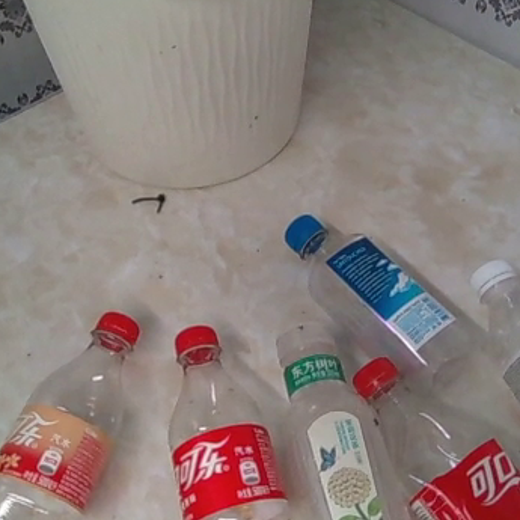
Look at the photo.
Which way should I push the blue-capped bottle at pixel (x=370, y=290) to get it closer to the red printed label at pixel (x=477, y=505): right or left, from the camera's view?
right

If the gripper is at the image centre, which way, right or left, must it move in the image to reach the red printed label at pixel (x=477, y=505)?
right

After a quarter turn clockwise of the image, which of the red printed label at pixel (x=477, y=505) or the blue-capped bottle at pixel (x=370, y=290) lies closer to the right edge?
the blue-capped bottle

